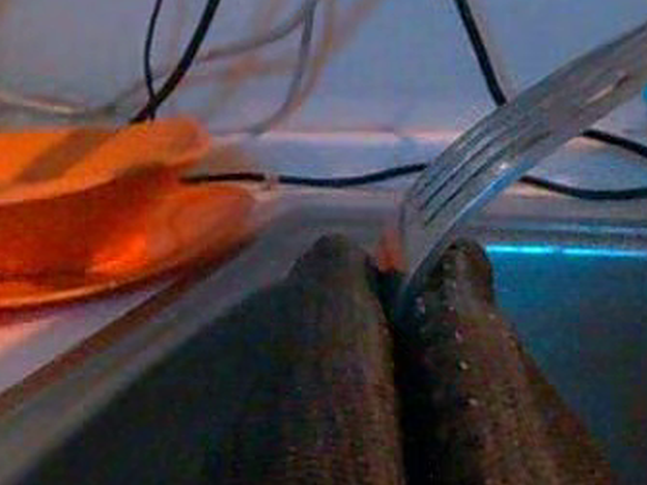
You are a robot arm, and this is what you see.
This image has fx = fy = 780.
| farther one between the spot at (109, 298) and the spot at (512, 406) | The spot at (109, 298). |
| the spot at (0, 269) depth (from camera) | 0.372 m. |
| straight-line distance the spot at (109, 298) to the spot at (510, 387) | 0.336 m. |
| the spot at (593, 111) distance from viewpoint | 0.091 m. |
